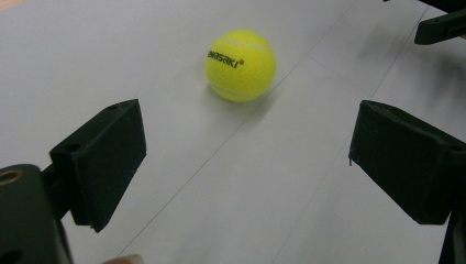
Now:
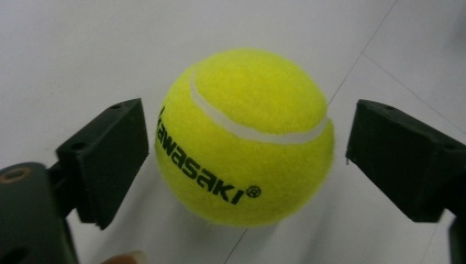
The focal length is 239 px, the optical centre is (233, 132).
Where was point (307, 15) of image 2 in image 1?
[276, 39]
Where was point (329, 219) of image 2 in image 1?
[287, 122]
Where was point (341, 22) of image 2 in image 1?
[294, 42]
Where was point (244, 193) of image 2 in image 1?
[238, 62]
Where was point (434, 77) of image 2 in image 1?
[349, 68]
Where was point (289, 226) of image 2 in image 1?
[266, 122]
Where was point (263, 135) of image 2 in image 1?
[244, 44]
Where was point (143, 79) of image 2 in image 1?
[196, 59]
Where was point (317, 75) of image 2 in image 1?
[281, 63]
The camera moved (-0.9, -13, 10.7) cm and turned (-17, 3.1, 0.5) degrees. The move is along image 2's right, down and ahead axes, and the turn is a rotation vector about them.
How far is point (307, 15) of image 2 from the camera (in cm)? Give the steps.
Same point in image 1: (276, 39)
Lens distortion: small
Corrected for the turn = (276, 39) rotated by (17, -3.1, -0.5) degrees = (268, -55)
Disparity in y = -55 − 15 = -70 px
Pixels from centre = -55 − 132 = -187 px
Depth = (focal length × move down − pixels from centre × move ahead) ÷ disparity = (239 × (-13) − (-187) × 10.7) ÷ (-70) = (-3107 − (-2000.9)) ÷ (-70) = -1106.1 ÷ (-70) = 15.8 cm
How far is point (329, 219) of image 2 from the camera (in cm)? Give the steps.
Same point in image 1: (287, 122)
Lens distortion: small
Corrected for the turn = (287, 122) rotated by (17, -3.1, -0.5) degrees = (276, 48)
Disparity in y = 48 − 219 = -171 px
Pixels from centre = 48 − 132 = -84 px
Depth = (focal length × move down − pixels from centre × move ahead) ÷ disparity = (239 × (-13) − (-84) × 10.7) ÷ (-171) = (-3107 − (-898.8)) ÷ (-171) = -2208.2 ÷ (-171) = 12.9 cm
